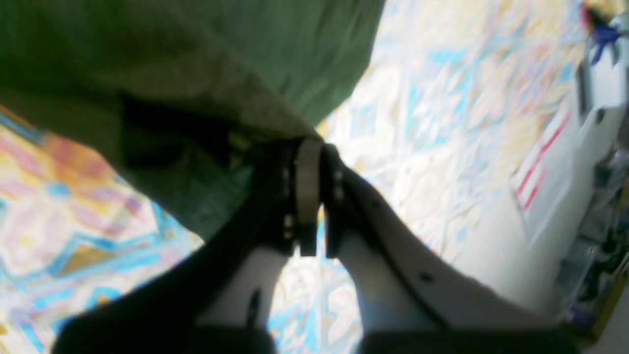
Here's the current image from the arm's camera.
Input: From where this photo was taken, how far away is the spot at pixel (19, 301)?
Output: 4.8in
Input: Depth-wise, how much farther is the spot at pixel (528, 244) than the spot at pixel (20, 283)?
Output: 17.6in
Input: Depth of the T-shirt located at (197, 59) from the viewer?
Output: 4.5in
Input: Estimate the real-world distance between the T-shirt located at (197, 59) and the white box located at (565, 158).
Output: 27.0in
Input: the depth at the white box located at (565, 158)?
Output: 20.8in
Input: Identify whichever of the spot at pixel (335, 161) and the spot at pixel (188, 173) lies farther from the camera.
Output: The spot at pixel (188, 173)
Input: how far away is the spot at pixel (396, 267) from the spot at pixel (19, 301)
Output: 6.7in
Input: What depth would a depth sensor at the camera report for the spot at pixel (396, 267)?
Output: 2.4in
